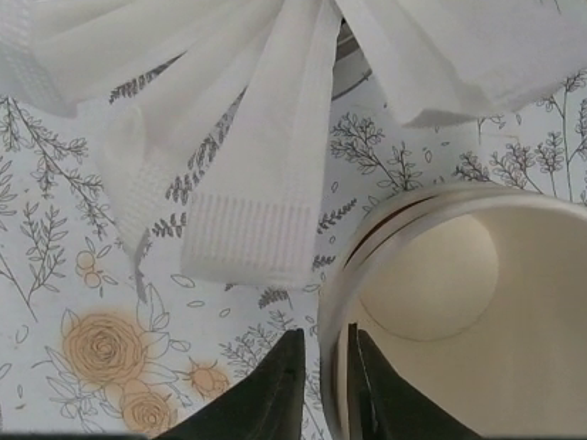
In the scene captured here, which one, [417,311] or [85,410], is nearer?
[417,311]

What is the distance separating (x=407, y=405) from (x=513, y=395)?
0.373 feet

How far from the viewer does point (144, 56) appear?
0.094 m

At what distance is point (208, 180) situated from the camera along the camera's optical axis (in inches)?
2.55

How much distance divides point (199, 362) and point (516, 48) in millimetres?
256

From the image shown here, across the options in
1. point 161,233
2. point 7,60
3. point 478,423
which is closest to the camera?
point 7,60

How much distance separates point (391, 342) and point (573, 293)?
0.086 metres

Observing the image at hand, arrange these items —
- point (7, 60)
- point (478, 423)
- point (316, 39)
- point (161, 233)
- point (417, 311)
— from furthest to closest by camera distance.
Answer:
point (161, 233)
point (417, 311)
point (478, 423)
point (316, 39)
point (7, 60)

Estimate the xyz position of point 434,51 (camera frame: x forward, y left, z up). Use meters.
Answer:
(0.069, -0.017, 0.020)

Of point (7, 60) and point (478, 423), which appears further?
point (478, 423)

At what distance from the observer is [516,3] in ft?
0.221

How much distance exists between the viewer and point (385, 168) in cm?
26.6

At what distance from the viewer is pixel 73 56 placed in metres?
0.077

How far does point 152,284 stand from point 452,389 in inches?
6.18

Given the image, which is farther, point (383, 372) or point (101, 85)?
point (383, 372)

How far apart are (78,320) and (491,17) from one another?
0.270 metres

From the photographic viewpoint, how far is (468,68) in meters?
0.062

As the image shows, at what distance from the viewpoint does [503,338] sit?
0.686ft

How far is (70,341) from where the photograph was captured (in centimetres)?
29.2

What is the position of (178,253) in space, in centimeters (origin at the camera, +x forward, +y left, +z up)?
(28.0, 5.7, -1.7)

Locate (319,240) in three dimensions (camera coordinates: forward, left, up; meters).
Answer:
(0.274, -0.013, -0.010)

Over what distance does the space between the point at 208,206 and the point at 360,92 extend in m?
0.210

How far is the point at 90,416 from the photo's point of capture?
0.298 metres
